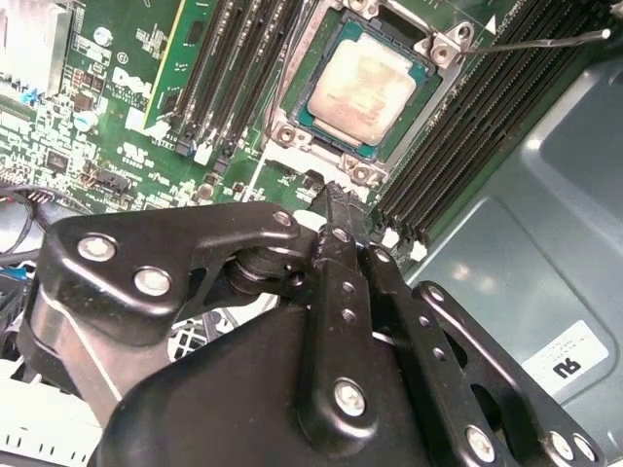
How far away from the viewer does point (325, 103) sit (cm)?
=> 19.0
How far are point (384, 372) and point (375, 157) from each other (cm)?
=> 15.0
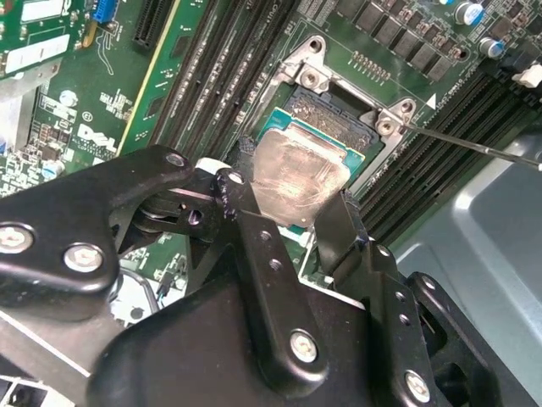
How far away from the viewer does point (52, 313) sit (cm)?
=> 5.6
How far are point (507, 190) and point (374, 101) from each other (cm)?
=> 8.8
